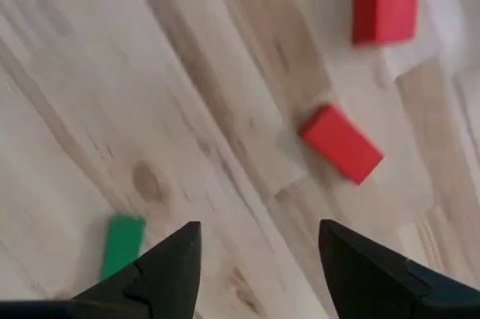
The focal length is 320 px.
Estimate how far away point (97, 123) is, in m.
0.22
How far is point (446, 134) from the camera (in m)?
0.26
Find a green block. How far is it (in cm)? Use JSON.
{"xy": [125, 233], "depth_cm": 23.4}
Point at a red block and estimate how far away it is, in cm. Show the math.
Pixel: (330, 133)
Opposite edges: (328, 159), (355, 128)
Apparent size = sqrt((355 - 328)^2 + (159 - 128)^2) = 41 px
Physical size: about 3.0 cm
Distance = focal length * physical size / apparent size = 320 * 3.0 / 41 = 23.4 cm
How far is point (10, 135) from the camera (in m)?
0.21
